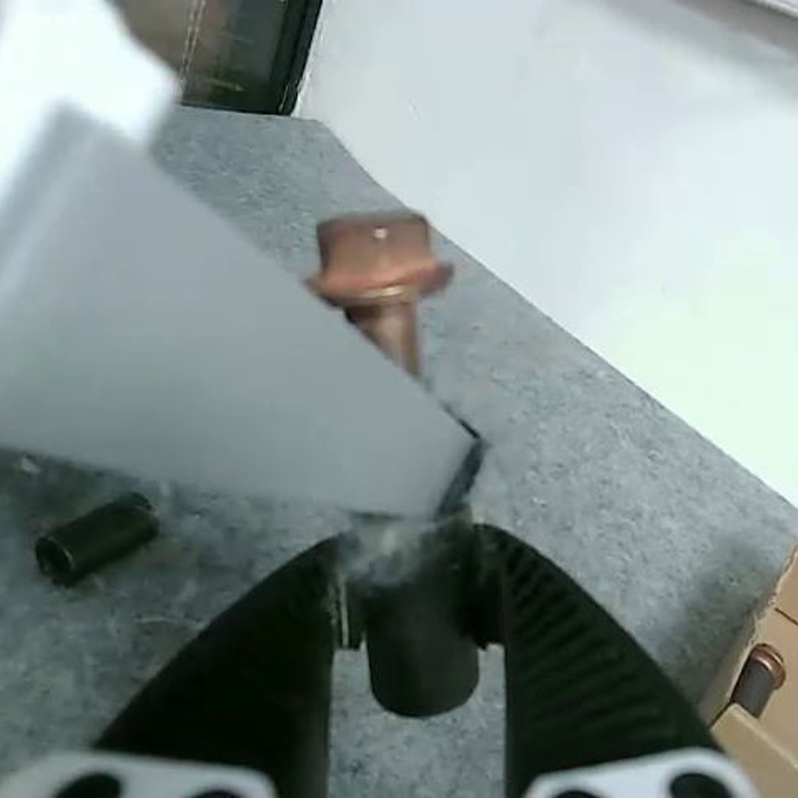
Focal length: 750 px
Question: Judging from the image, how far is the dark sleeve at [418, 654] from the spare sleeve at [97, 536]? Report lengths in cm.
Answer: ~17.6 cm

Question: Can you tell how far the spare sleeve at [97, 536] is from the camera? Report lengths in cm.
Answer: ~24.6 cm

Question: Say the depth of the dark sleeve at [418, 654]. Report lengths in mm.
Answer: ~112 mm

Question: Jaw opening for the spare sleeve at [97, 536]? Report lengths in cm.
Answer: ~1.9 cm

